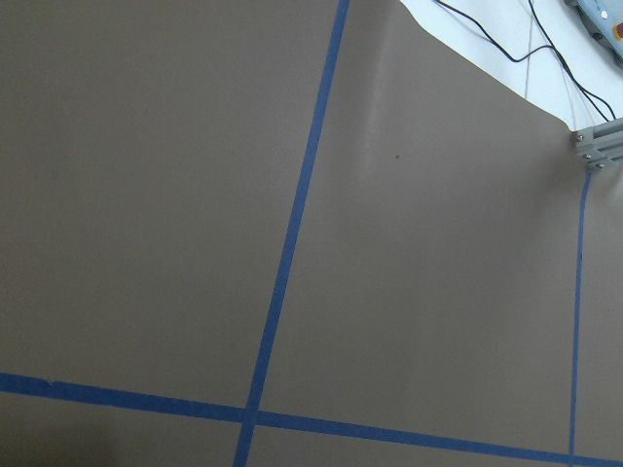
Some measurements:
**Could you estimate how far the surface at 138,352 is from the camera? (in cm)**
Around 29.6 cm

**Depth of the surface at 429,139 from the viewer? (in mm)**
Around 457 mm

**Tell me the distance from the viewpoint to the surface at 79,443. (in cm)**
Around 27.3 cm

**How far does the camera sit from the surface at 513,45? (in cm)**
Around 73.8 cm

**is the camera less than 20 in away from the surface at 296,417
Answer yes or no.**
Yes

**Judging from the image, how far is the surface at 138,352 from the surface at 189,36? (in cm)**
Around 23.3 cm

